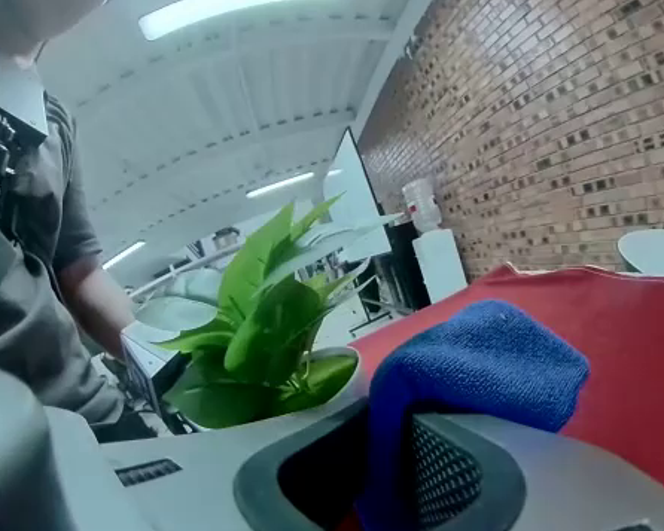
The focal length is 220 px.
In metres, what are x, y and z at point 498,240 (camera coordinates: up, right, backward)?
(0.231, 1.299, -1.488)

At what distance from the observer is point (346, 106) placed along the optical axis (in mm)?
3456

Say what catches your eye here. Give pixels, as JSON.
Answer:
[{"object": "green leafy plant", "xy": [262, 299]}, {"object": "flower pot", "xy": [302, 385]}, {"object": "blue cloth", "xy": [486, 359]}]

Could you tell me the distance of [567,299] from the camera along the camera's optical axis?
20.8 centimetres

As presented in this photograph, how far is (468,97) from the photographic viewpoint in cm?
128.8

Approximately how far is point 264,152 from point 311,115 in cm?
121.1

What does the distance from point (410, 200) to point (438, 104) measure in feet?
3.00

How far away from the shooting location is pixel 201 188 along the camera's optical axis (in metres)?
4.63

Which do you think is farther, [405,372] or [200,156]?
[200,156]

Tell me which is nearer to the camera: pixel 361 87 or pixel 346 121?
pixel 361 87

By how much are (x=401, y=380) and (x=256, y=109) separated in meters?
3.85

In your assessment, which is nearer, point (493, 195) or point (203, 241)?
point (493, 195)

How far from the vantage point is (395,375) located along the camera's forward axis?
0.08 m

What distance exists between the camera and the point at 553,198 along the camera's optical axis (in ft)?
3.04

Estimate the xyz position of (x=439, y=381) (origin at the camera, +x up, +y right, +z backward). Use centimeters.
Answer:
(-4.6, 4.1, -7.5)

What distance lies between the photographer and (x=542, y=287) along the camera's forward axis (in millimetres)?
268

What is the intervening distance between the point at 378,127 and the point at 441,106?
1352 millimetres

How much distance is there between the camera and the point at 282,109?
315.4cm
